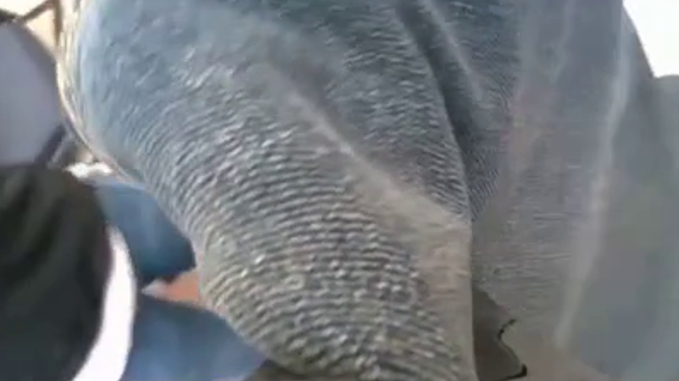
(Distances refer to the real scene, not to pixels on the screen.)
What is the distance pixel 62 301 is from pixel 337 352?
73.2 cm

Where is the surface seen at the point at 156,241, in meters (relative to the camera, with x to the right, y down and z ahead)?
(-0.296, 0.082, 0.890)

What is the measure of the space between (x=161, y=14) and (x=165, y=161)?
2.7cm

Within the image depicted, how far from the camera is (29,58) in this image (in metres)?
1.482

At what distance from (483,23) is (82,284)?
0.727m

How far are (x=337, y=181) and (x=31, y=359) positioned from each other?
71.2 centimetres

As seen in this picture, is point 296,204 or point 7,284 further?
point 7,284

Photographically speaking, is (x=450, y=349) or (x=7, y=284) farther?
(x=7, y=284)

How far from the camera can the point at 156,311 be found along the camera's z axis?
84.8cm

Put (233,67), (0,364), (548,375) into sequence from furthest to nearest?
(0,364), (233,67), (548,375)

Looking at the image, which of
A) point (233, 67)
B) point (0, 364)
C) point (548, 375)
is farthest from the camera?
point (0, 364)

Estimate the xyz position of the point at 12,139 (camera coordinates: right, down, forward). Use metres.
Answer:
(-0.884, -0.139, 1.473)

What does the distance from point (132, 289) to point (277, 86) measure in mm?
786

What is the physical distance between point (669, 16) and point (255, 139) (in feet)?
1.448

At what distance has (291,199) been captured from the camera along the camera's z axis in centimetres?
7.5

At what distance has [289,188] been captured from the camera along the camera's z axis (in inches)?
3.00

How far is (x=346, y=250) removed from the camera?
0.072 meters

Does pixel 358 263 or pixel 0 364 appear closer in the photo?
pixel 358 263

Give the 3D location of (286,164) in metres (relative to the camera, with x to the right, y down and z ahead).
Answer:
(-0.007, -0.004, 0.078)

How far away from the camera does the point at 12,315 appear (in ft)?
2.101

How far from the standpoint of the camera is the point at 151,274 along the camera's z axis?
0.892 m

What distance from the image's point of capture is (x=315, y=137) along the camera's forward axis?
3.18 inches

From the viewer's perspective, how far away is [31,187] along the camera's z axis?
2.353 ft
